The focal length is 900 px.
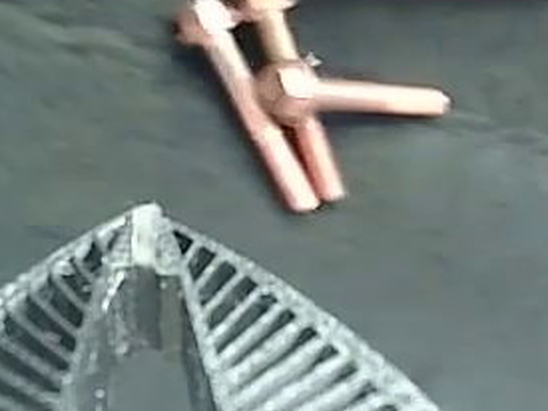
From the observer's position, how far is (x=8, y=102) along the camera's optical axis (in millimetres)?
240

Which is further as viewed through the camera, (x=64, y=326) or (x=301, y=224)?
(x=301, y=224)

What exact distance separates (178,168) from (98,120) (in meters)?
0.028

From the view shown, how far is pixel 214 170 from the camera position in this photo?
27.0 cm

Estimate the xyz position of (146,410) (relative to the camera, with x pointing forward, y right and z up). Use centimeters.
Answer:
(26.8, -3.7, -5.9)

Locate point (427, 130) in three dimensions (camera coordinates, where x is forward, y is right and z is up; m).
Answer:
(0.304, 0.051, 0.025)

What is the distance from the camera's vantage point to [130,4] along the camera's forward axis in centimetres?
25.2

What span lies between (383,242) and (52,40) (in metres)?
0.125

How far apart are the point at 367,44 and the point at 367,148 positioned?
33mm

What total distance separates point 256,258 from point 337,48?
2.78 inches

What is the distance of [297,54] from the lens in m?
0.272

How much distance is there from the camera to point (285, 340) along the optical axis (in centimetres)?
10.6

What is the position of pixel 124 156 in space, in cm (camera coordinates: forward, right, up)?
(25.7, -4.3, 1.4)

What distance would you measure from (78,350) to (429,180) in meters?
0.218

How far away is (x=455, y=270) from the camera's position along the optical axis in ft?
1.027

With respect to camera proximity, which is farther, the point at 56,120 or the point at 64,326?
the point at 56,120

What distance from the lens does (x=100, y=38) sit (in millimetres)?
249

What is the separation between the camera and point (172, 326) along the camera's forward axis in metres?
0.122

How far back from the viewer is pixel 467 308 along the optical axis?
12.45 inches

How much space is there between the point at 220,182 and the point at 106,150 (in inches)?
1.45
